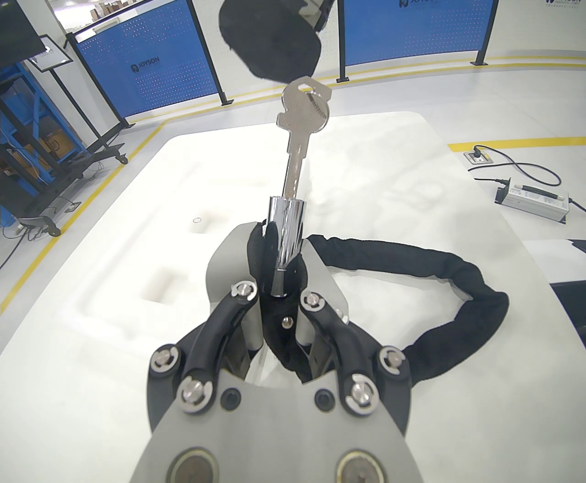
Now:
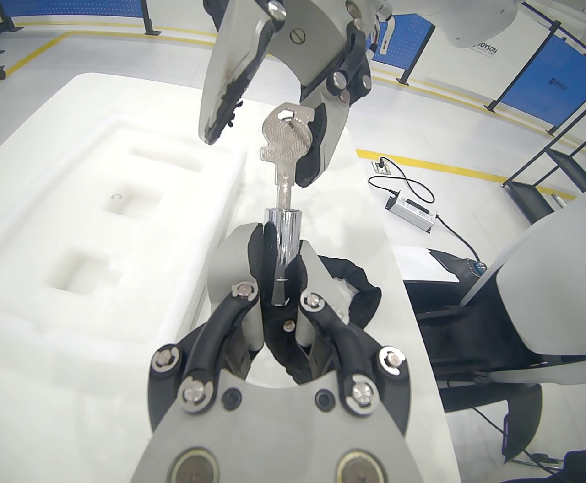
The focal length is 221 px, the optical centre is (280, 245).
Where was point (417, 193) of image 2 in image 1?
[535, 177]
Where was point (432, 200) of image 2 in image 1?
[558, 182]
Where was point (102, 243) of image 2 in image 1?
[184, 259]
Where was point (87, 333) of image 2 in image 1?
[167, 339]
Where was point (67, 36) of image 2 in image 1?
[166, 123]
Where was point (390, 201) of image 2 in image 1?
[500, 192]
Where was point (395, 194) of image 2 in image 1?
[505, 183]
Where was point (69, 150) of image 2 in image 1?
[163, 191]
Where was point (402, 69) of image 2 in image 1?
[474, 51]
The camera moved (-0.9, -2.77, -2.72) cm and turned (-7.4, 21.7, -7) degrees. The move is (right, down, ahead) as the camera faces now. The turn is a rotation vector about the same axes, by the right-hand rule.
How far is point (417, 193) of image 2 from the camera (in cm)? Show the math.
In image 1: (535, 177)
Lens distortion: too large to triangulate
Estimated depth ≈ 145.6 cm
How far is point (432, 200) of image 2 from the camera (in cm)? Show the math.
In image 1: (558, 182)
Lens distortion: too large to triangulate
Estimated depth ≈ 144.2 cm
